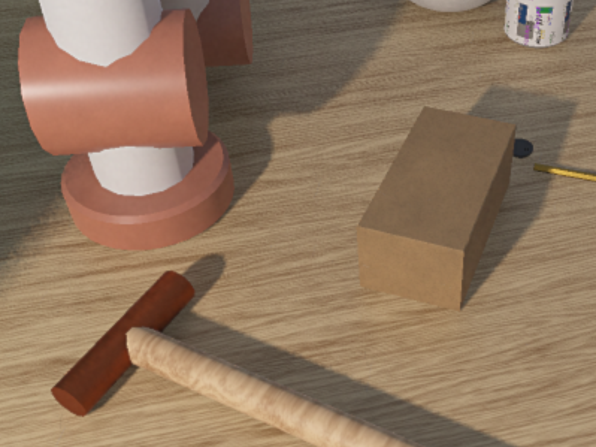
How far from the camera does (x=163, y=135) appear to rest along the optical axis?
0.595 metres

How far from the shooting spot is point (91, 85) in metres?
0.572

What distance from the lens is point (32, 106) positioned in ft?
1.897

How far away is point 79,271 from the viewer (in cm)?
64.0

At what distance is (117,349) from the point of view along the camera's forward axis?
550 millimetres

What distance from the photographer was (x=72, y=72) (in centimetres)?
57.2

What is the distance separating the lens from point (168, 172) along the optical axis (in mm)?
639

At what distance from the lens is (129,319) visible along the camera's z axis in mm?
565

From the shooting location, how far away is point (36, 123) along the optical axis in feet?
1.917
